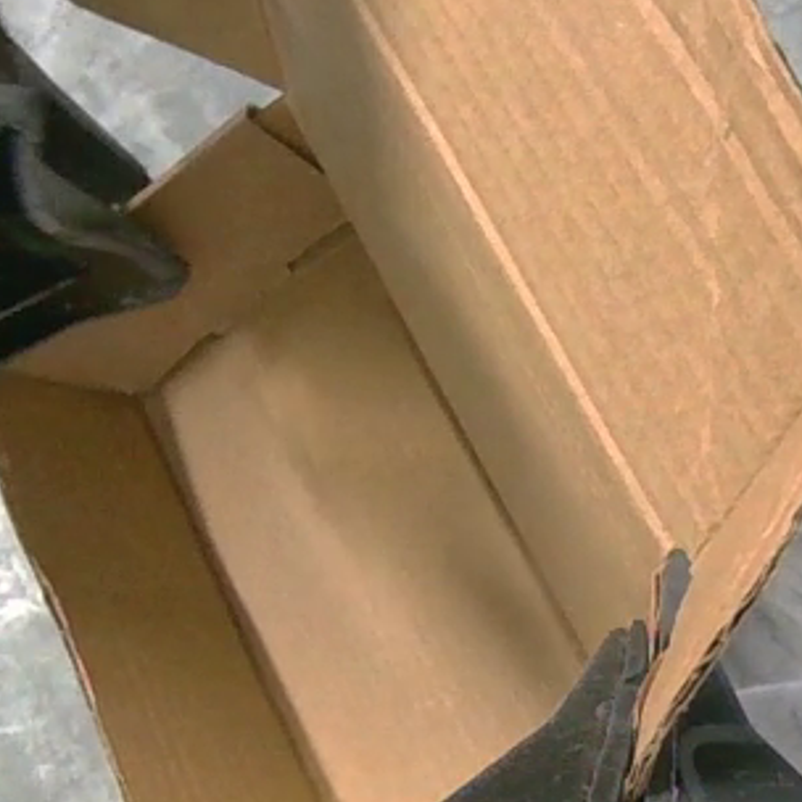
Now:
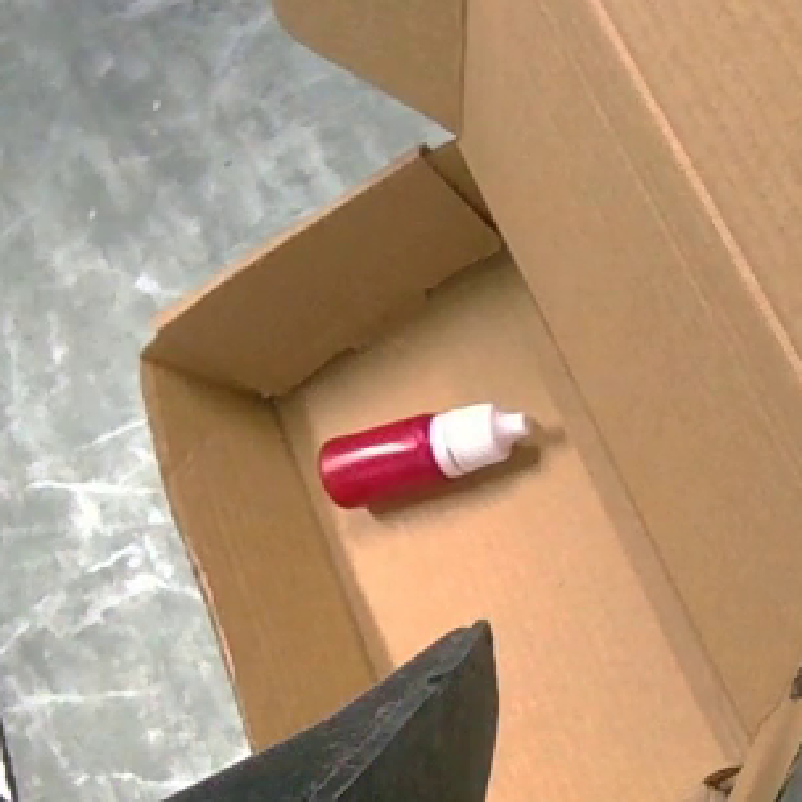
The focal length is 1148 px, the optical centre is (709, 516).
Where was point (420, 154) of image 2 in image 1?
[247, 117]
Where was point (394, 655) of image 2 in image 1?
[288, 662]
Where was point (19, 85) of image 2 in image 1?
out of view
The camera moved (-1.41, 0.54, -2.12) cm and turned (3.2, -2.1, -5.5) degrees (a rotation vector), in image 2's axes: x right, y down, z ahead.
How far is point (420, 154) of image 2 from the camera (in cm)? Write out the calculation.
Same point in image 1: (247, 117)
Lens distortion: small
Without the rotation = (247, 117) rotated by (-3.2, 2.1, 5.5) degrees = (339, 153)
Disparity in x = 339 - 420 = -81 px
Pixels from centre = 339 - 709 = -370 px
Depth = (focal length * move right - pixels from centre * move ahead) / disparity = (1148 * (-1.41) - (-370) * (-2.12)) / (-81) = (-1618.68 - 784.4) / (-81) = -2403.08 / (-81) = 29.7 cm
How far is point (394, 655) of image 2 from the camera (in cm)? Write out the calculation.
Same point in image 1: (288, 662)
Lens distortion: small
Without the rotation = (288, 662) rotated by (-3.2, 2.1, 5.5) degrees = (317, 686)
Disparity in x = 317 - 394 = -77 px
Pixels from centre = 317 - 709 = -392 px
Depth = (focal length * move right - pixels from centre * move ahead) / disparity = (1148 * (-1.41) - (-392) * (-2.12)) / (-77) = (-1618.68 - 831.04) / (-77) = -2449.72 / (-77) = 31.8 cm
